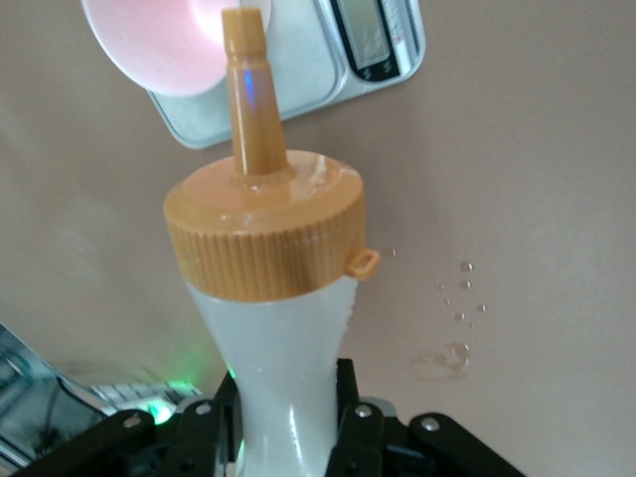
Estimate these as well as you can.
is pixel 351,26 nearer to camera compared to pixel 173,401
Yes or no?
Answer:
Yes.
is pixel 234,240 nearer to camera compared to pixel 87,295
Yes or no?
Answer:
Yes.
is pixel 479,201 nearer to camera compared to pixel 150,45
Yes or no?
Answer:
No.
